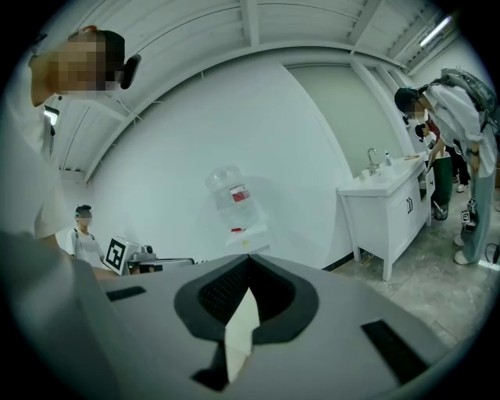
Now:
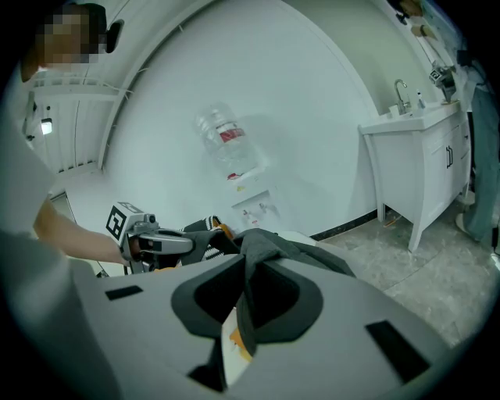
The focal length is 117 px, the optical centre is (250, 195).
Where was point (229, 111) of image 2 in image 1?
[240, 174]
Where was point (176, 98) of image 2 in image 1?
[187, 142]
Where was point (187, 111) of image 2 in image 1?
[195, 158]
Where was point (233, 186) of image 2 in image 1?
[239, 239]
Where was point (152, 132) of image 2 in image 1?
[155, 166]
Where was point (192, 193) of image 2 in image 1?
[186, 235]
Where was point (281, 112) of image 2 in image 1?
[278, 177]
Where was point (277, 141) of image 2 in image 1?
[273, 200]
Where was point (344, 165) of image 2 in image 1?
[325, 220]
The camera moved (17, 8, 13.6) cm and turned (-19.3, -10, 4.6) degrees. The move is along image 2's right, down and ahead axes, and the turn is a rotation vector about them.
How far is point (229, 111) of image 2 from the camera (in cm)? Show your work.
Match in image 1: (240, 174)
Lens distortion: too large to triangulate
Depth by eye ≈ 60.2 cm
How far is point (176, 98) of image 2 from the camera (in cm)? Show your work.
Match in image 1: (187, 142)
Lens distortion: too large to triangulate
Depth by eye ≈ 82.9 cm
